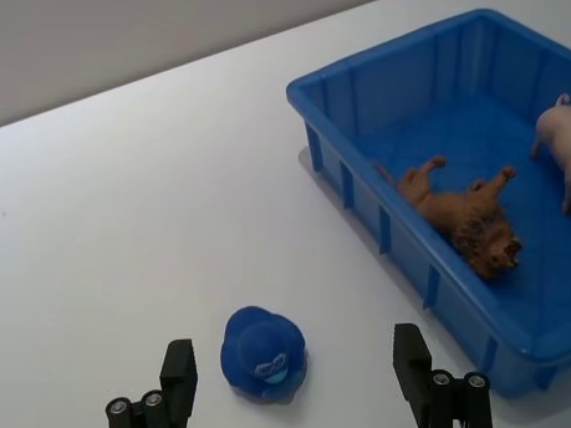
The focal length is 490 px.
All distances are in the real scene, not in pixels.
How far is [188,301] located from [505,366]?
0.18 metres

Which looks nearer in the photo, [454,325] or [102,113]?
[454,325]

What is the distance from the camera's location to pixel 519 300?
0.934ft

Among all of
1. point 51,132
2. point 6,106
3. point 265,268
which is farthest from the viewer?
point 6,106

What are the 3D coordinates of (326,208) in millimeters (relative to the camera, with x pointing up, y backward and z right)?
(4, -354, 29)

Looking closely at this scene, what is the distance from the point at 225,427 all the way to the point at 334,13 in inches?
18.25

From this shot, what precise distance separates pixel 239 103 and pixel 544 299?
11.38 inches

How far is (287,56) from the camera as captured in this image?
48.6cm

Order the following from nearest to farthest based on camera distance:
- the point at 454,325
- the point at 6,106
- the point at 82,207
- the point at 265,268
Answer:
the point at 454,325
the point at 265,268
the point at 82,207
the point at 6,106

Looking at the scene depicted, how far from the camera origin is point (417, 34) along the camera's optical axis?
1.179 feet

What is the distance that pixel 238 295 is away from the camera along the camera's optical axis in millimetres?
315

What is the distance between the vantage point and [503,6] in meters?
0.50

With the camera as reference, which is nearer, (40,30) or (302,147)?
(302,147)

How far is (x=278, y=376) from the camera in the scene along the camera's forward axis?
0.815 ft

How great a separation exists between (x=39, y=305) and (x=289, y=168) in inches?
7.87

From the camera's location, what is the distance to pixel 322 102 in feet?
1.15

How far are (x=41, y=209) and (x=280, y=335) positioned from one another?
235mm

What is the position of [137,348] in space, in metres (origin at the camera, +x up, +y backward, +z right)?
(-0.080, -0.295, -0.088)

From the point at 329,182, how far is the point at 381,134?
0.204 feet

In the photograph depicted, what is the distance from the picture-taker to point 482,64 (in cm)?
38.8

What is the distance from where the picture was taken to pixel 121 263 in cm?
33.8

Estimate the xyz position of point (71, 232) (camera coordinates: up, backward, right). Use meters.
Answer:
(-0.013, -0.361, -0.159)
